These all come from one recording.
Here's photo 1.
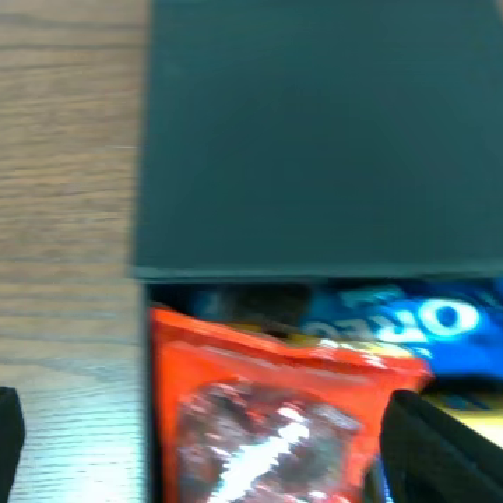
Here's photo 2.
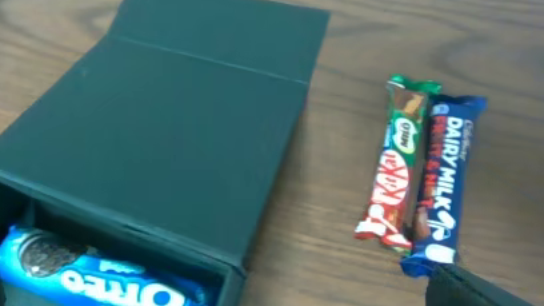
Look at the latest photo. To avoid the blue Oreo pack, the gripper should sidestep right.
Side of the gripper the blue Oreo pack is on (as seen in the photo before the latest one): right
